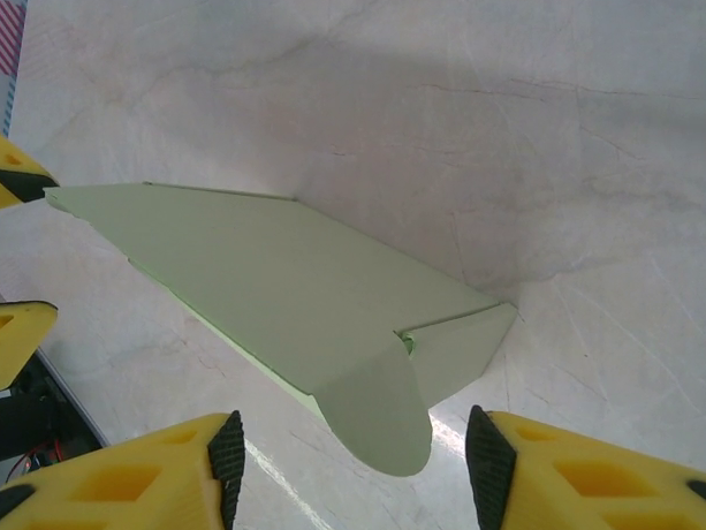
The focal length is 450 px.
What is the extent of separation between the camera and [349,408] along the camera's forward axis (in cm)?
10.5

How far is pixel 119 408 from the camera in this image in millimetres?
417

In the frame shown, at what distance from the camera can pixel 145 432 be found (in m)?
0.391

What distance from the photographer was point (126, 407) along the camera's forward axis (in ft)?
1.345

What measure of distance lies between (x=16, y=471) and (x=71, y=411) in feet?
0.360

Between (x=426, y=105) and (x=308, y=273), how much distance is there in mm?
124

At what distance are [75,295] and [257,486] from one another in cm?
29.7

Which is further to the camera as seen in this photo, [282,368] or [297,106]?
[297,106]

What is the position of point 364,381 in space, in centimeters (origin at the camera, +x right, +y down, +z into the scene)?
(0.3, 2.9, 11.2)

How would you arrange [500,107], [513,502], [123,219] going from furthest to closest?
[500,107] > [123,219] > [513,502]

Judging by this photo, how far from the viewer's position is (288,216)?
0.240 metres

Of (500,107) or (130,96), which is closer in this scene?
(500,107)

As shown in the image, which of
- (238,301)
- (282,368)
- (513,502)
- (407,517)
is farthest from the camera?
(407,517)

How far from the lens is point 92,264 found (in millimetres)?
442

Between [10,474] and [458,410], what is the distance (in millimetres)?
514

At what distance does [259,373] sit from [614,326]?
216mm

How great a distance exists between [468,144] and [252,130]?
6.12 inches

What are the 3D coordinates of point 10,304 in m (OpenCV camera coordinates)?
(-0.126, 0.015, 0.164)

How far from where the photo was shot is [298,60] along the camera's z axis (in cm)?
28.4

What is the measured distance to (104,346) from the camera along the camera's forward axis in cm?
43.1

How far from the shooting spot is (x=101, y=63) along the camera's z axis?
426 millimetres

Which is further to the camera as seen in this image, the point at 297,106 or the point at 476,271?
the point at 297,106

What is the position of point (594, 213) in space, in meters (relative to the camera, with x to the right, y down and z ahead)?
(0.102, -0.022, 0.192)
